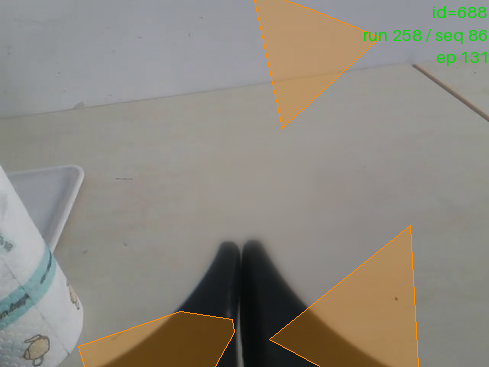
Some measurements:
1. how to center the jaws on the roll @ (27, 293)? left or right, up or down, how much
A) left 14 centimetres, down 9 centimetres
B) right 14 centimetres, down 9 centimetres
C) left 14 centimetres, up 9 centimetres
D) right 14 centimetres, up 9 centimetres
A)
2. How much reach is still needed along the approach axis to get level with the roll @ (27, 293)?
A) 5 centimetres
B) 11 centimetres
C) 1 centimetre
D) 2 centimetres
B)
